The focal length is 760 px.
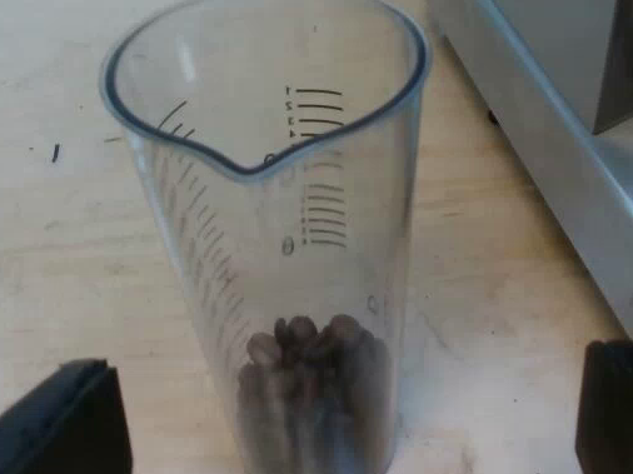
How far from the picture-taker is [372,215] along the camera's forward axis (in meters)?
0.124

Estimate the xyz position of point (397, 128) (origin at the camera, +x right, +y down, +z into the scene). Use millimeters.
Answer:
(12, -17, 116)

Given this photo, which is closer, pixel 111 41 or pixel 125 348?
pixel 125 348

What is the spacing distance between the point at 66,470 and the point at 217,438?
0.359 ft

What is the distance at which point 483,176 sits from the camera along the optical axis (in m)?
0.274

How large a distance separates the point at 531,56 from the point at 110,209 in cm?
15.3

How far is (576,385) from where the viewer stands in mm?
206

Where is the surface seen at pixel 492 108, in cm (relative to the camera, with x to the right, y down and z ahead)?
(6.4, -4.7, 27.6)

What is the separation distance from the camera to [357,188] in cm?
11.7

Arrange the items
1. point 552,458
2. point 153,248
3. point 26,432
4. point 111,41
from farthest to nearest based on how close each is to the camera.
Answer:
1. point 111,41
2. point 153,248
3. point 552,458
4. point 26,432

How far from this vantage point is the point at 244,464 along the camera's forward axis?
0.191 m

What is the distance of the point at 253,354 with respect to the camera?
143 millimetres

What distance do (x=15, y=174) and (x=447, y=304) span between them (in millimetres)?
172

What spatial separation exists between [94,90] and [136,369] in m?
0.160

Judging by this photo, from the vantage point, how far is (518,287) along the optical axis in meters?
0.234

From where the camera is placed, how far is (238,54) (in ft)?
0.475
